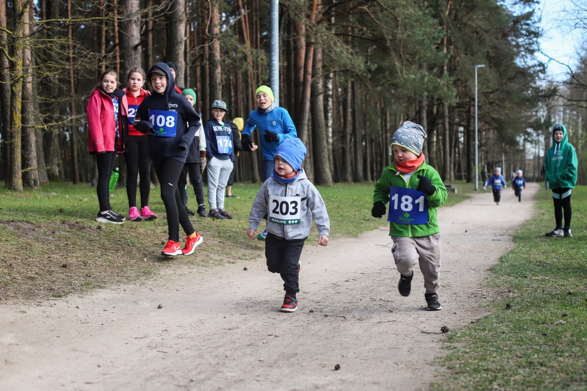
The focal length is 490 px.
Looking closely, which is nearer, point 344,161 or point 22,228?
point 22,228

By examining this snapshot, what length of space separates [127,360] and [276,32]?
7526 mm

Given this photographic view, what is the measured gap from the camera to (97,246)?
21.2 ft

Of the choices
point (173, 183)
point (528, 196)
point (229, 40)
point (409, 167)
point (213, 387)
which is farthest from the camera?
point (528, 196)

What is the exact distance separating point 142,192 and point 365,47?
832 inches

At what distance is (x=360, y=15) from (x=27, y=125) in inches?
655

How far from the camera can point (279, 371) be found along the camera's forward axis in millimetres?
3061

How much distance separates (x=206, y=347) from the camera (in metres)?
3.55

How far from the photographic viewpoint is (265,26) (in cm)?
3166

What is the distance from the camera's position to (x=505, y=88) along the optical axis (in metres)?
36.4

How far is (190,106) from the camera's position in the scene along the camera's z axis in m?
6.36

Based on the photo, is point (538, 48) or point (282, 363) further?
point (538, 48)

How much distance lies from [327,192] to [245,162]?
29730 millimetres

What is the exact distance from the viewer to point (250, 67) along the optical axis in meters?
18.1

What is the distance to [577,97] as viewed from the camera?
2583 cm

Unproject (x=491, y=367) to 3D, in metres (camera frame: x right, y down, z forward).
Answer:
(1.19, 1.04, 2.95)

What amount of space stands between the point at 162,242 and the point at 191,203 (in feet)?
13.5

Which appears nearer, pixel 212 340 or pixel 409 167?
pixel 212 340

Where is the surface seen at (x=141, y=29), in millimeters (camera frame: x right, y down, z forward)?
(-6841, -7502, 22109)

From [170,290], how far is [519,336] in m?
3.48

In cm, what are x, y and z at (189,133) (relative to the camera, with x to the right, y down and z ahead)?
(-132, -79, 624)

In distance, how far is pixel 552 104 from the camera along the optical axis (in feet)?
94.9

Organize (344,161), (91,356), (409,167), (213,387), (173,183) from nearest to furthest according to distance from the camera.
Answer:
(213,387)
(91,356)
(409,167)
(173,183)
(344,161)
